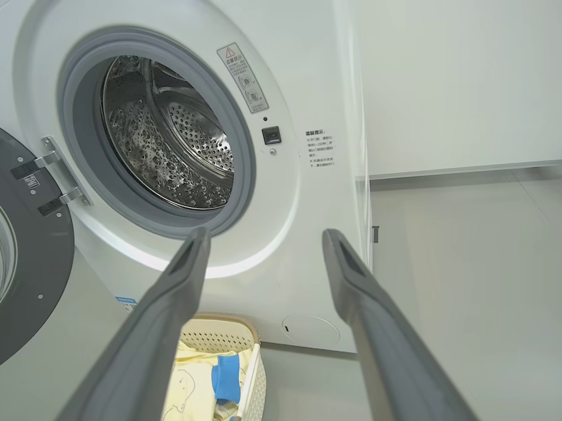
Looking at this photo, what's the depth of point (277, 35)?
26.7 cm
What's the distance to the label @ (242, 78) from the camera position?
31.1 cm
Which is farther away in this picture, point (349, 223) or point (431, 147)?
point (431, 147)
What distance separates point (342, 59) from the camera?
27.5 cm
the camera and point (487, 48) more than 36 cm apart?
yes
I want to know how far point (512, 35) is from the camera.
70.0 cm
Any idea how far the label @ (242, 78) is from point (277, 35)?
6.2 cm
